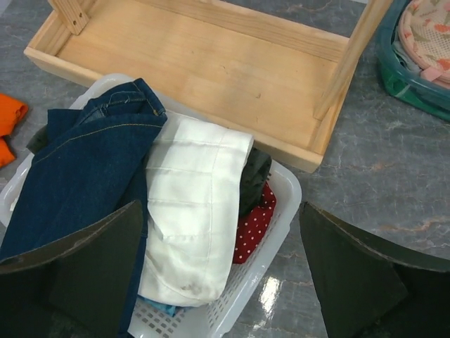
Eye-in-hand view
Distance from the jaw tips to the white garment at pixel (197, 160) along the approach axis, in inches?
~4.9 inches
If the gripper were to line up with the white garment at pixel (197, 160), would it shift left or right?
left
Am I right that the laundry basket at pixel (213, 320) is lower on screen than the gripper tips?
yes
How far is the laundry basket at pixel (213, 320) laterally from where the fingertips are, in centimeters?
1.1 centimeters left
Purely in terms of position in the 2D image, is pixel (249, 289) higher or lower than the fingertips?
lower
